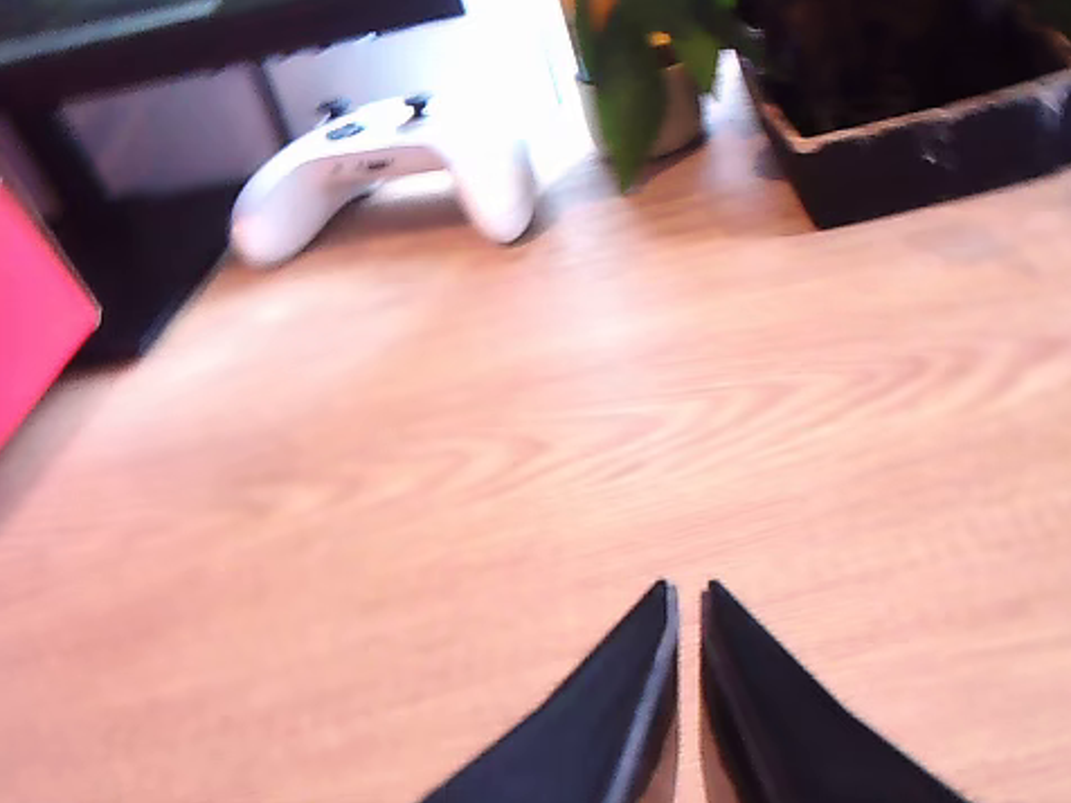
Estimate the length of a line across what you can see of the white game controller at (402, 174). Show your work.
True size ≈ 14.6 cm
Edge pixels: (241, 190), (528, 162)
Apparent size = √((528 − 241)² + (190 − 162)²) = 288 px
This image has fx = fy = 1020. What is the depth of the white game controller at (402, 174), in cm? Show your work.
Distance = focal length × true size ÷ apparent size = 1020 × 14.6 ÷ 288 = 51.7 cm
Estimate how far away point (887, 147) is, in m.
0.41
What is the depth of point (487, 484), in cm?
34.3
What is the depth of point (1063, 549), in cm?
27.3
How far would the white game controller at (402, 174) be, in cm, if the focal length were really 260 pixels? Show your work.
Distance = focal length × true size ÷ apparent size = 260 × 14.6 ÷ 288 = 13.2 cm
